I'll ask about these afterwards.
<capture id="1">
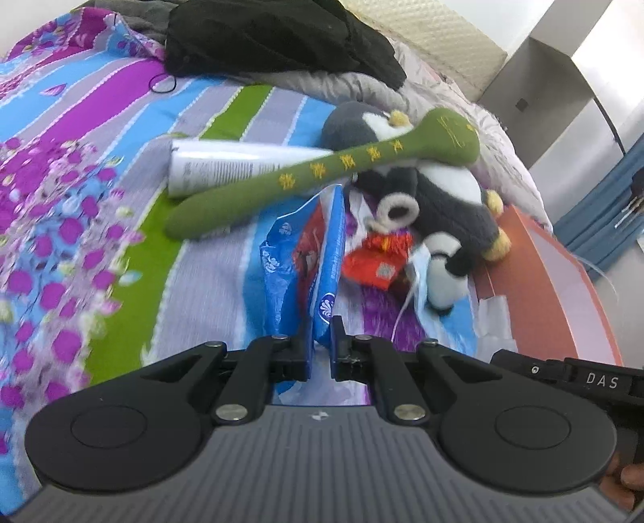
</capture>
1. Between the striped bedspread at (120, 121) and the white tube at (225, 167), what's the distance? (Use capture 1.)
~0.181 metres.
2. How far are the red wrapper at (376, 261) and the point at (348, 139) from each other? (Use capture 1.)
~0.178 metres.
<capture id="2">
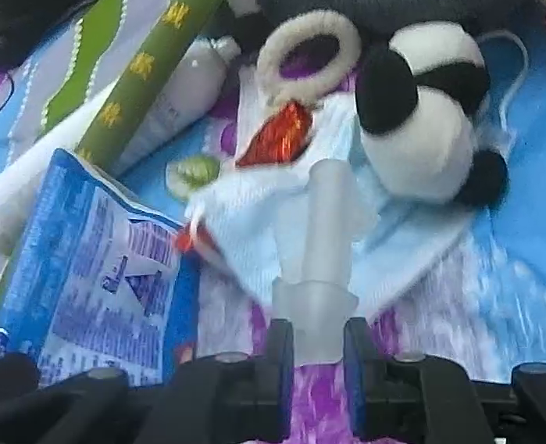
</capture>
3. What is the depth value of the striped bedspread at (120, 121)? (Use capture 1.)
~0.291 metres.
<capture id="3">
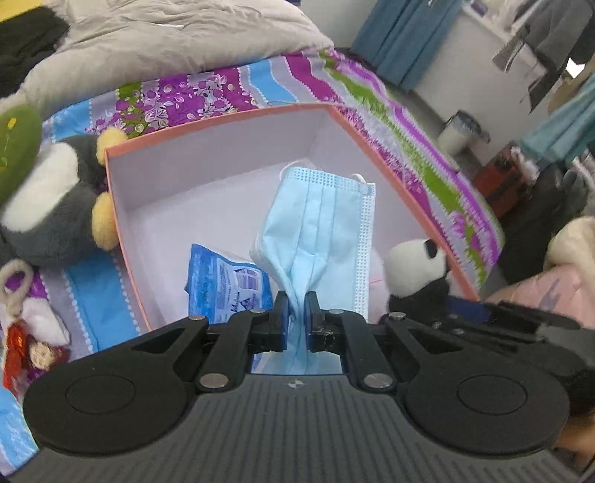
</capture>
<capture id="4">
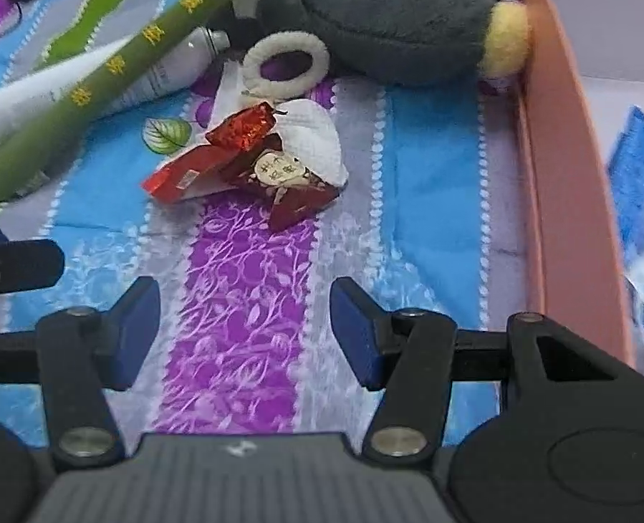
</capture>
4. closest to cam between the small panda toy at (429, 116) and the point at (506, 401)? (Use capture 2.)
The point at (506, 401).
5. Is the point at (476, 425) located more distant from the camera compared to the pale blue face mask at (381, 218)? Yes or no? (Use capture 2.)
No.
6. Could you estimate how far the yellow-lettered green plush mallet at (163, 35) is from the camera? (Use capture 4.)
~0.356 metres.
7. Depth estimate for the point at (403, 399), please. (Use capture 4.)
~0.074 metres.
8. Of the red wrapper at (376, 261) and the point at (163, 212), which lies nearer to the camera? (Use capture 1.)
The point at (163, 212).
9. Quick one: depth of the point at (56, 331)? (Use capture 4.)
~0.085 metres.
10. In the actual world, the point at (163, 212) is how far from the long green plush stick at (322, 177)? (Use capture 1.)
~0.165 metres.
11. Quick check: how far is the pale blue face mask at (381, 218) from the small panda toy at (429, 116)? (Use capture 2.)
~0.058 metres.
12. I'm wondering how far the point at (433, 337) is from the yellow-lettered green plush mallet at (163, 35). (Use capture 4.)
~0.347 metres.
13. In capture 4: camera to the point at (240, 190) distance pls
~0.358 metres.
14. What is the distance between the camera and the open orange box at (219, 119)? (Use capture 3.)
~0.300 metres.
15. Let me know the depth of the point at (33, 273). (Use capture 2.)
~0.246 metres.
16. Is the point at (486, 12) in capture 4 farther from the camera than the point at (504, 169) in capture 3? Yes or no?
No.
